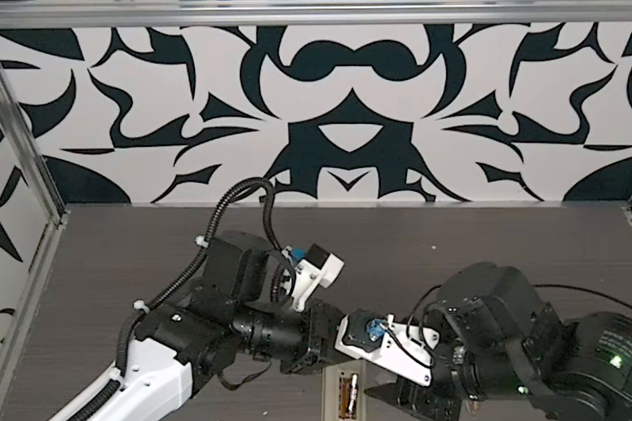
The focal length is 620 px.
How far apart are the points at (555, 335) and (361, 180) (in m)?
0.784
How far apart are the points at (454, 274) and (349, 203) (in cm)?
76.5
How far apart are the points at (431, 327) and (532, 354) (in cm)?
12.6
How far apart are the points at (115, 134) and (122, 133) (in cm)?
1.3
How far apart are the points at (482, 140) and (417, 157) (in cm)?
12.3
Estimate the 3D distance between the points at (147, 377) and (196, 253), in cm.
14.5
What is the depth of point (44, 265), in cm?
120.4
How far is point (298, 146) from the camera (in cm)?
117.3
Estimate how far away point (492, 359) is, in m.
0.516
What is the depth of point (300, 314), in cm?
68.4
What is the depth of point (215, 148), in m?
1.176
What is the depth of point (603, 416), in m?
0.435
